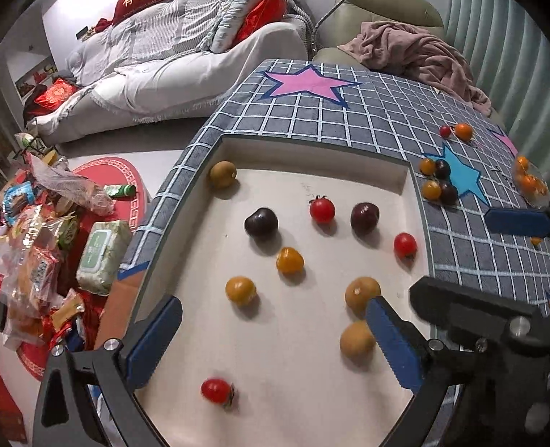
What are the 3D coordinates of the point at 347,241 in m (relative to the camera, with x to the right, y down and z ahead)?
(0.063, 0.015, 0.188)

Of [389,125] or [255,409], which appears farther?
[389,125]

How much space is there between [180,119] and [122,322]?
1468mm

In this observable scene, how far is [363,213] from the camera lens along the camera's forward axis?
178 mm

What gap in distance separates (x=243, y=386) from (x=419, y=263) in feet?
0.55

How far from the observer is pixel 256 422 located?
0.361ft

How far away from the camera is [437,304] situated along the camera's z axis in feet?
0.20

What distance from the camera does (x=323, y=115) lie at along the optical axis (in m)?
0.31

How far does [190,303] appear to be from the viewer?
16.1 cm

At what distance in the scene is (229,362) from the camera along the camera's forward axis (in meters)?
0.14

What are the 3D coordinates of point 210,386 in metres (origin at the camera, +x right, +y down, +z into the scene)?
(-0.042, 0.106, 0.112)

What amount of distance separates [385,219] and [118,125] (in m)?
1.61

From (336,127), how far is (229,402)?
335mm

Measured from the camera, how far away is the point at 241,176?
0.24 meters

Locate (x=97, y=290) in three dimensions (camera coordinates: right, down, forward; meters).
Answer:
(-0.344, 0.124, 0.317)

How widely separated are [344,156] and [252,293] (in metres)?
0.16

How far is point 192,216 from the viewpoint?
0.20 meters

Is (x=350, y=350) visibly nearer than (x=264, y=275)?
Yes

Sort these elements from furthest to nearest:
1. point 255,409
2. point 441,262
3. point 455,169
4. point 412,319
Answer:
point 455,169
point 441,262
point 412,319
point 255,409

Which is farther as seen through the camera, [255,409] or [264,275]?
[264,275]

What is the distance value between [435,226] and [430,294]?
179mm

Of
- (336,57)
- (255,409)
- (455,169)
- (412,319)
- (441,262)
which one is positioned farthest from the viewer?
(336,57)

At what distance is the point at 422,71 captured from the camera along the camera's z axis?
2.050 ft
